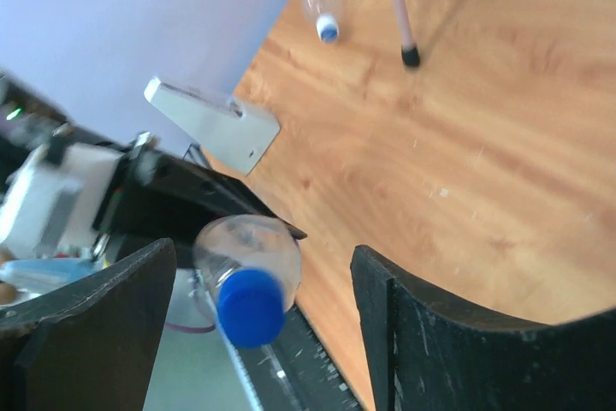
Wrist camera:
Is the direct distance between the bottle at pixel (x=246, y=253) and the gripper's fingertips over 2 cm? yes
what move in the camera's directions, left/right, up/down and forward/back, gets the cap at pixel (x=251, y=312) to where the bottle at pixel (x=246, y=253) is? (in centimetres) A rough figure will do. left: 1; up: 2; forward: 4
